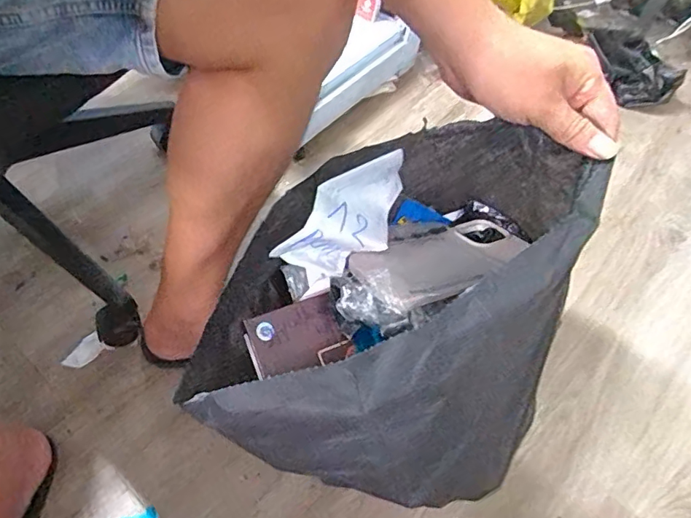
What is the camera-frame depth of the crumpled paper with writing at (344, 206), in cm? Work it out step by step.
Edge pixels: (270, 257), (401, 182)
Actual size across the view ≈ 13.2 cm
Apparent size = √((401 - 270)² + (257 - 182)²) = 151 px
Focal length ≈ 510 px
Distance = focal length × actual size / apparent size = 510 × 13.2 / 151 = 44.6 cm
